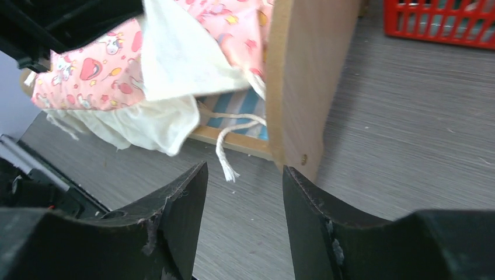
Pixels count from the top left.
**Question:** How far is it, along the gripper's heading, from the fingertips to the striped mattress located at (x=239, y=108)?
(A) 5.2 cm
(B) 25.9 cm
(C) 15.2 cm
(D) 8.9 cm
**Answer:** C

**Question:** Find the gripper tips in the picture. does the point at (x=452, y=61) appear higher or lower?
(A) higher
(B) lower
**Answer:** A

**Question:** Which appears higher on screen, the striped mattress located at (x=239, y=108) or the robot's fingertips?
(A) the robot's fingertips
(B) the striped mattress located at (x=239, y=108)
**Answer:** B

